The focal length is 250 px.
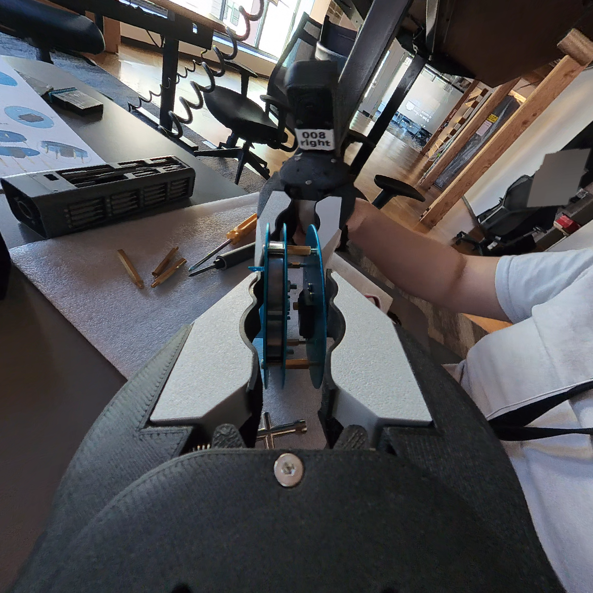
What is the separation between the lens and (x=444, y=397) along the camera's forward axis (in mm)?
68

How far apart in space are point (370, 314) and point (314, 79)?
207 mm

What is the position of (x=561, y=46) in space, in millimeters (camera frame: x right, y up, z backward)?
(478, 450, -449)

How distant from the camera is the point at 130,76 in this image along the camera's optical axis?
230.8cm

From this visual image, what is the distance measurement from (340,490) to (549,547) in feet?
0.87

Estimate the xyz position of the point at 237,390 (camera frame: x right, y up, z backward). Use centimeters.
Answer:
(-1.7, -2.6, -7.0)

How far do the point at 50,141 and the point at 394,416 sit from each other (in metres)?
0.43

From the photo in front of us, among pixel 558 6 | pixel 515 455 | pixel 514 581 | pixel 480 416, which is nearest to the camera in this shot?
pixel 514 581

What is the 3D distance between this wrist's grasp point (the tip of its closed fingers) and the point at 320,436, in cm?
13.5

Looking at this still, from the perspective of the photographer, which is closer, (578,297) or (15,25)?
(578,297)

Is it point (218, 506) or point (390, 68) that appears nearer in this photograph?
point (218, 506)

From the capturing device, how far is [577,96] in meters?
4.45

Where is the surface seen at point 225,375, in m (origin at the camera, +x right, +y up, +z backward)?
(-0.021, -0.024, -0.075)

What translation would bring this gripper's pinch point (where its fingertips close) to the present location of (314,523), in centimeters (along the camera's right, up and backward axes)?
(0.4, -5.4, 11.0)

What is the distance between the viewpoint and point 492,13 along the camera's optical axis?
59.2 centimetres

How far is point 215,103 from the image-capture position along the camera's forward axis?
1477 millimetres

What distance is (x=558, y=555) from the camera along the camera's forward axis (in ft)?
0.58

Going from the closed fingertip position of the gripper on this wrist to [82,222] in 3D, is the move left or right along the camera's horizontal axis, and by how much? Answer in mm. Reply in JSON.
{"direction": "left", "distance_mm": 192}

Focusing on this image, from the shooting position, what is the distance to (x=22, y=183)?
0.623 ft

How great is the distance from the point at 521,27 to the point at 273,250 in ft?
3.01

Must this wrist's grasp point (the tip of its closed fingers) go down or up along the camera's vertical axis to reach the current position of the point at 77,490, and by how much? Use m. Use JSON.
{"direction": "down", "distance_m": 0.054}

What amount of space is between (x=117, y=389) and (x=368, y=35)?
2.503ft

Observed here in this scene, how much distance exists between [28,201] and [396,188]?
39.00 inches

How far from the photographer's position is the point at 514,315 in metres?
0.36

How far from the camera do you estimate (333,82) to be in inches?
7.85

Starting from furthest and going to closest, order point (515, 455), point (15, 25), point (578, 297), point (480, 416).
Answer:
point (15, 25), point (578, 297), point (515, 455), point (480, 416)
